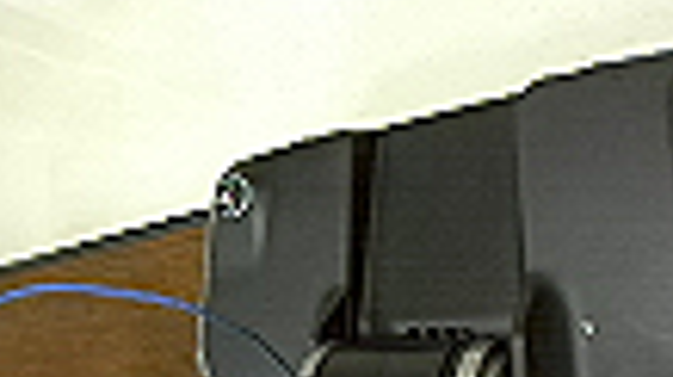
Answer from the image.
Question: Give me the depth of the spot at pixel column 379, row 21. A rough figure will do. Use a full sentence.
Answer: The distance from the camera to the spot at pixel column 379, row 21 is 38 inches.

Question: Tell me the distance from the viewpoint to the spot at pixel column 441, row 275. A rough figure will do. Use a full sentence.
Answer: From the lens, the spot at pixel column 441, row 275 is about 22 inches away.

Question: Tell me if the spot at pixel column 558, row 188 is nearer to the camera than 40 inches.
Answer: yes

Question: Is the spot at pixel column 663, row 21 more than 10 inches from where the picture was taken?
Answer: yes

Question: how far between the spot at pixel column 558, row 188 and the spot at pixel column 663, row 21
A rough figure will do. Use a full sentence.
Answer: The spot at pixel column 558, row 188 and the spot at pixel column 663, row 21 are 15 inches apart.

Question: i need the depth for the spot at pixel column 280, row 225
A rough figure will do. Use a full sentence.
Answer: The spot at pixel column 280, row 225 sits 26 inches from the camera.

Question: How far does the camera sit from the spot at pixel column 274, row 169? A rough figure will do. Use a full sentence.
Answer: In camera coordinates, the spot at pixel column 274, row 169 has a depth of 28 inches.

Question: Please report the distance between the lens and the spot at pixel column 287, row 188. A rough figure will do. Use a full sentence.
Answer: The scene depth at the spot at pixel column 287, row 188 is 27 inches.

